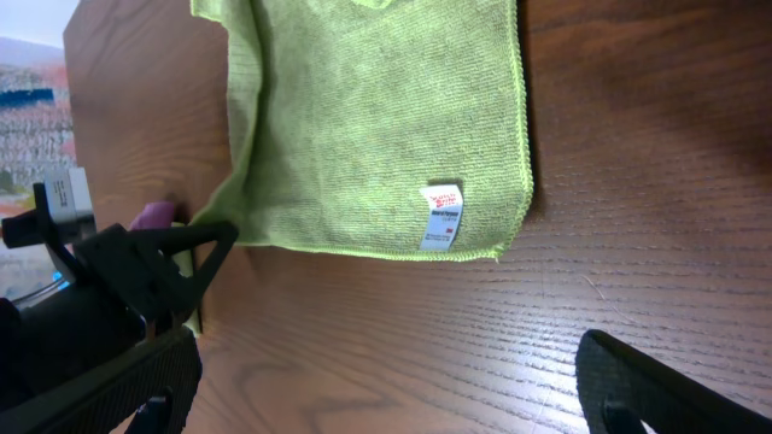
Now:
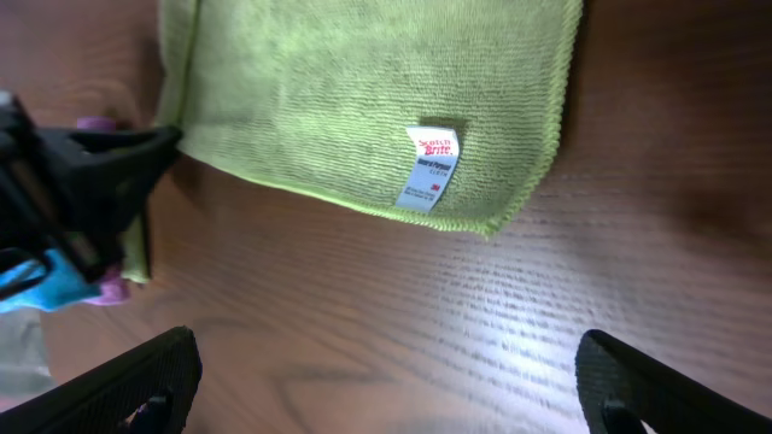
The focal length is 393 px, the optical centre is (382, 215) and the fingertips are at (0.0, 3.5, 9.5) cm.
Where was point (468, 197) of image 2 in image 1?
[476, 233]
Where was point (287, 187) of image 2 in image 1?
[327, 250]
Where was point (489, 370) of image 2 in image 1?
[479, 392]
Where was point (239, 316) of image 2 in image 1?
[276, 360]
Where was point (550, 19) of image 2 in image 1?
[506, 98]
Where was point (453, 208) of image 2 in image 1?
[466, 244]
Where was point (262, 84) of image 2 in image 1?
[304, 172]
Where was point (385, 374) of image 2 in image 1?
[392, 400]
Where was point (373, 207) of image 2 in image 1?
[401, 254]
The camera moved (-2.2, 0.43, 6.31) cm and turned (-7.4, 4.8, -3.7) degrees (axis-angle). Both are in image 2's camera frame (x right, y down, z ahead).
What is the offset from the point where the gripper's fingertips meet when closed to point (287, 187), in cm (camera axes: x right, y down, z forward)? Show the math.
In image 1: (327, 250)
Lens distortion: small
Corrected for the turn = (327, 250) rotated by (7.4, -4.8, 3.7) degrees = (293, 195)
Shift in y = 195 - 187 = 8 px, too small to triangulate
Estimated depth ~ 21.5 cm
Right of the camera = (x - centre x) * depth / focal length = (287 - 382) * 21.5 / 393 = -5.2 cm
Down from the camera = (y - centre y) * depth / focal length = (187 - 215) * 21.5 / 393 = -1.5 cm
Offset = (right, down, depth) - fingertips = (-5.2, -1.5, 21.5) - (0.0, 3.5, 9.5) = (-5.2, -5.0, 12.0) cm
Between the fingers? no
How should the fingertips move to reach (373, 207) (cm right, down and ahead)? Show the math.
In image 1: (401, 254)
Lens distortion: small
Corrected for the turn = (401, 254) rotated by (7.4, -4.8, 3.7) degrees = (367, 203)
Shift in x = 367 - 373 = -6 px, too small to triangulate
Estimated depth ~ 18.3 cm
Right of the camera = (x - centre x) * depth / focal length = (373 - 382) * 18.3 / 393 = -0.4 cm
Down from the camera = (y - centre y) * depth / focal length = (207 - 215) * 18.3 / 393 = -0.4 cm
Offset = (right, down, depth) - fingertips = (-0.4, -0.4, 18.3) - (0.0, 3.5, 9.5) = (-0.4, -3.9, 8.8) cm
Between the fingers? no
